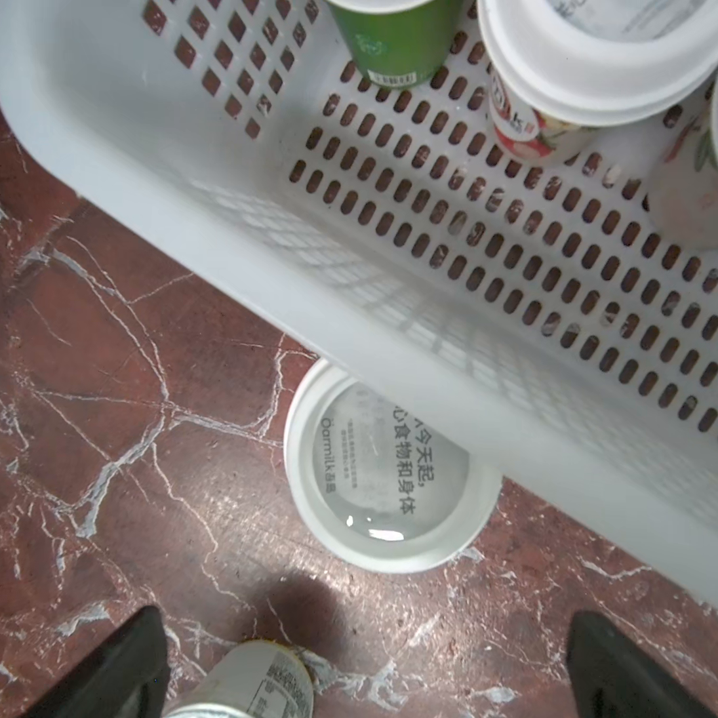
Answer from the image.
In the pointing direction, the distance still to close between the jaws and the tipped jar at (x=238, y=705) is 38 millimetres.
In the end effector's frame, the tipped jar at (x=238, y=705)'s up/down displacement from the approach line is 92 millimetres down.
In this image, the tipped jar at (x=238, y=705) sits on the gripper's left.
